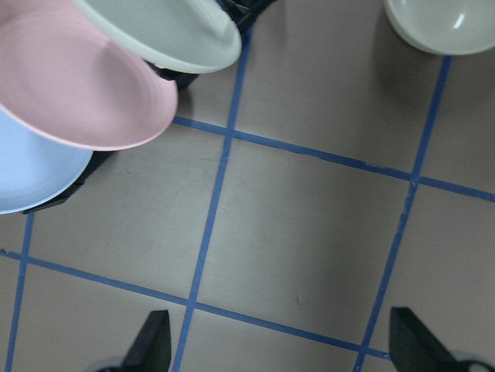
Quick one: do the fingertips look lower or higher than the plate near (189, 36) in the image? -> lower
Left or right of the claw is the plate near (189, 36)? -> left
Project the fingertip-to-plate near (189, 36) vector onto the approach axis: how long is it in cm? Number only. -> 22.4
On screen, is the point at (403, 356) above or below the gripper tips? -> below
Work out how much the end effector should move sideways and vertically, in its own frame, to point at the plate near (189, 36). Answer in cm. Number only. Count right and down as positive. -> [-7.3, -18.8]
